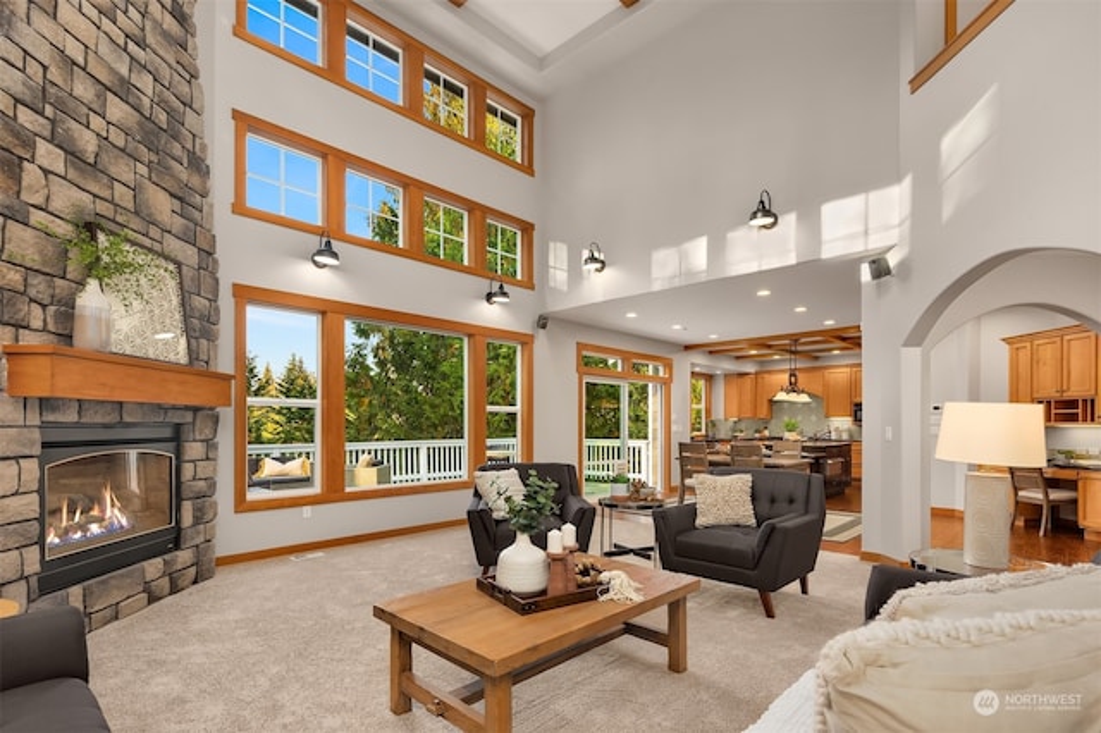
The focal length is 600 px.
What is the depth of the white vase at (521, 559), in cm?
254.1
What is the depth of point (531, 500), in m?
2.65
